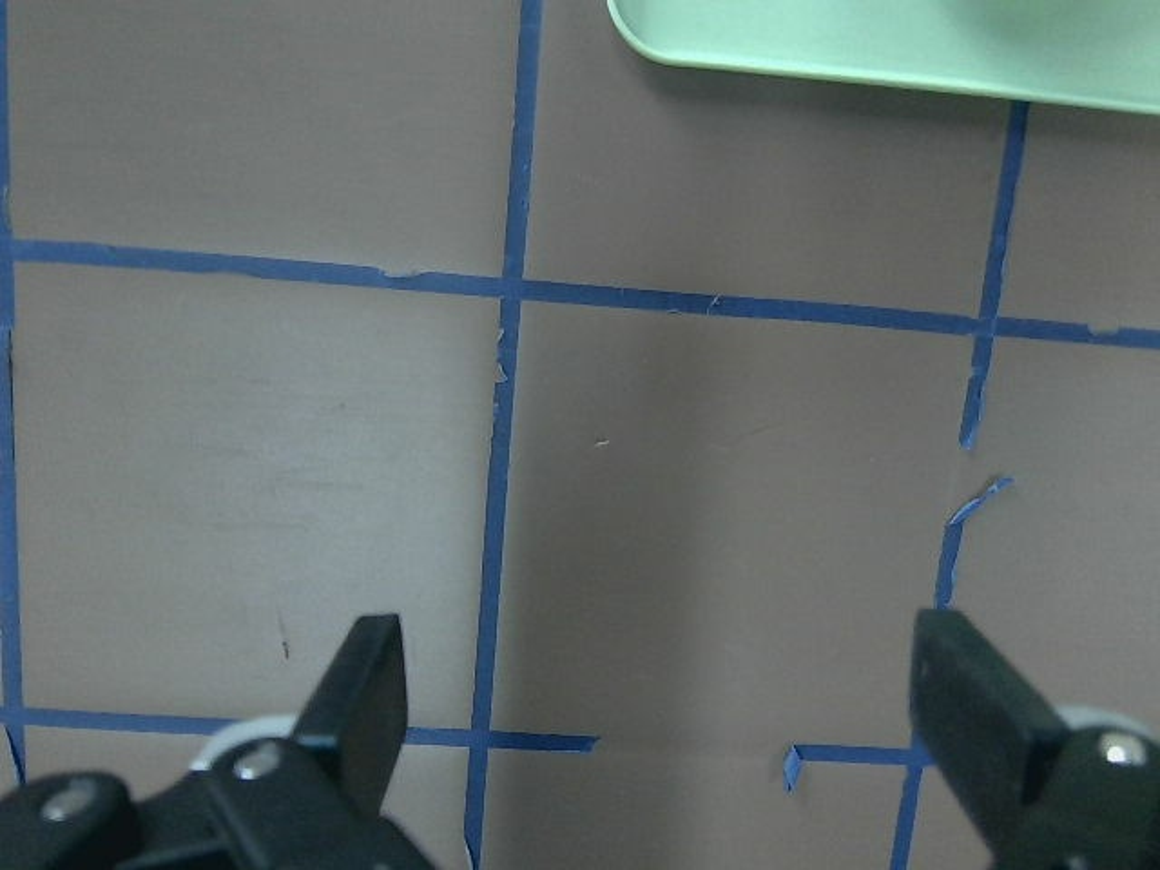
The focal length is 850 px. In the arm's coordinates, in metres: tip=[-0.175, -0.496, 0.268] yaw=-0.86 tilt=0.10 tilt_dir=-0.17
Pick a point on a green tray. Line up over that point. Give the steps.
Green tray: at (1081, 53)
Going straight down, the gripper lands at: (587, 434)
Error right in the image ~ 0.241 m
Error up in the image ~ 0.180 m
Image right, in the arm's axes = (cos(yaw), sin(yaw)) = (cos(-0.86), sin(-0.86)) = (0.652, -0.758)
Image up, in the arm's axes = (-sin(yaw), cos(yaw)) = (0.758, 0.652)
Move = error right * image right + error up * image up = 0.241 * (0.652, -0.758) + 0.180 * (0.758, 0.652) = (0.294, -0.065) m
Target = tip + move = (-0.175, -0.496) + (0.294, -0.065) = (0.119, -0.561) m
Distance to move = sqrt(0.294**2 + (-0.065)**2) = 0.301 m
Lined up to begin with (within 0.02 m)? 0.301 >= 0.02, so no
